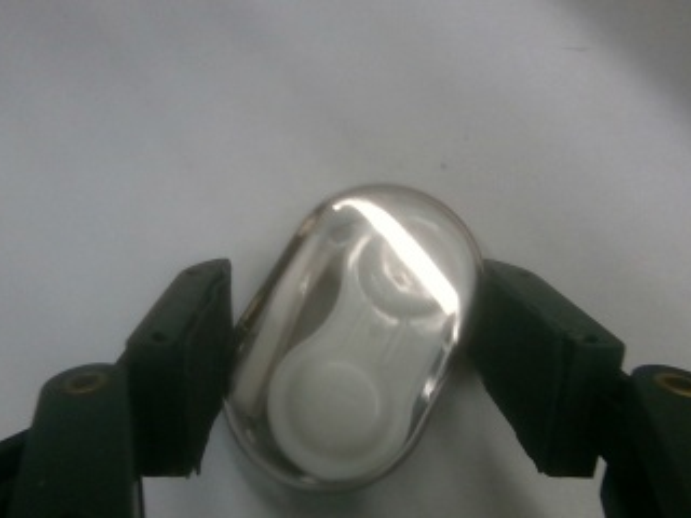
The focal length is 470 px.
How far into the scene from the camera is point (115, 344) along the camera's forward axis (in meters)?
0.106

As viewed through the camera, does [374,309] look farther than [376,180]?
No

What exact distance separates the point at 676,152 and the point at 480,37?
6.0 centimetres

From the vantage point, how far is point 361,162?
0.401ft

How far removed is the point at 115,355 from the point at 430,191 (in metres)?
0.086

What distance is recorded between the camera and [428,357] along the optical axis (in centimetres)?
9.1

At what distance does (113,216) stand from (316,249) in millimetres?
57

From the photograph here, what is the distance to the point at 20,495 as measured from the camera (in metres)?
0.042

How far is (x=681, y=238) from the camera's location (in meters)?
0.120

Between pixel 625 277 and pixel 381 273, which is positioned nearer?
pixel 381 273

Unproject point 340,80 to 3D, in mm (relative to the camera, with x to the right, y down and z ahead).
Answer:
(-2, -49, 129)

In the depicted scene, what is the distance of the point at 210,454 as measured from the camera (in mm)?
100

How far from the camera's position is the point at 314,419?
8.5 cm

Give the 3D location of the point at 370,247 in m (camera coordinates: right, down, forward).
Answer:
(0.005, -0.002, 0.095)

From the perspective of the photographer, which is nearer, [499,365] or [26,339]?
[499,365]

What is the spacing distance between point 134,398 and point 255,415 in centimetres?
2.8

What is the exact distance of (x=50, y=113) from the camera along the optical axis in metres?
0.122

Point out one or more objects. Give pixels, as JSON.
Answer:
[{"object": "clear case", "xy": [350, 333]}]
